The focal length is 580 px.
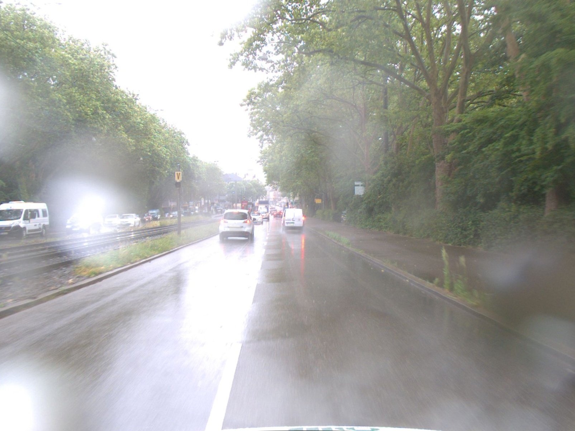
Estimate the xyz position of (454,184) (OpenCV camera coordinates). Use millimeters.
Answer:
(7282, -1307, 25173)

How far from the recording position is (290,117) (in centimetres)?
5029

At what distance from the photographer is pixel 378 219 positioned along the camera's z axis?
4114cm

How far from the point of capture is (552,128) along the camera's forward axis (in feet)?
47.9

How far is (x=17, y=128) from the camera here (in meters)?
48.4

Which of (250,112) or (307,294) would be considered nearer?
(307,294)

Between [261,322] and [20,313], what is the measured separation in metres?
3.67

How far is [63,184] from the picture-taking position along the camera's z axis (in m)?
68.1

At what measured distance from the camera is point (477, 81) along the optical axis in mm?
27481

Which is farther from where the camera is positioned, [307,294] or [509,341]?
[307,294]

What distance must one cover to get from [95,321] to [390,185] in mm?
27940

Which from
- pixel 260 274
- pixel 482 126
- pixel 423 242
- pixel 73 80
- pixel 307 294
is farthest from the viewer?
pixel 73 80

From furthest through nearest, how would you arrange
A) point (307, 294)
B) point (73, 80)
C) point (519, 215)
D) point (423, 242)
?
point (73, 80)
point (423, 242)
point (519, 215)
point (307, 294)

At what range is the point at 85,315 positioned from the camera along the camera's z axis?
8.53m

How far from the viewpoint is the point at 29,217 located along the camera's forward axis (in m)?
40.6

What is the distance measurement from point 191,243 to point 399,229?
45.0ft

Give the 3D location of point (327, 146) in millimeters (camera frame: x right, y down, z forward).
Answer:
(3987, -6628, 57848)

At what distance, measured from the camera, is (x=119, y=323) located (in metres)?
8.06

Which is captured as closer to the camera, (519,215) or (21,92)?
(519,215)

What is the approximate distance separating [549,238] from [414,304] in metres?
7.70

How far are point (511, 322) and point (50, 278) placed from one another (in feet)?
33.3

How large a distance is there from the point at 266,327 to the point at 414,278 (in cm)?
632

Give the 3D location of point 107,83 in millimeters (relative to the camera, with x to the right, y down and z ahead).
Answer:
(-19231, -13434, 62502)
